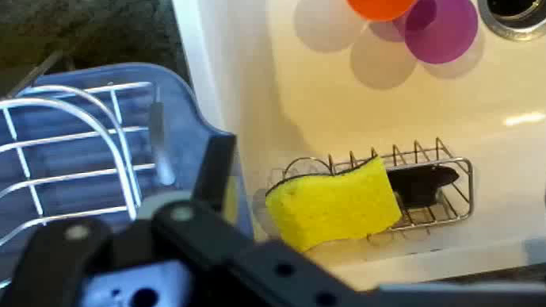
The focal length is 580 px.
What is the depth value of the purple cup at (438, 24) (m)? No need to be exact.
approx. 0.61 m
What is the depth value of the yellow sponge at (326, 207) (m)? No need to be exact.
approx. 0.55 m
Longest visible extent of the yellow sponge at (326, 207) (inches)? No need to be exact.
approx. 5 in
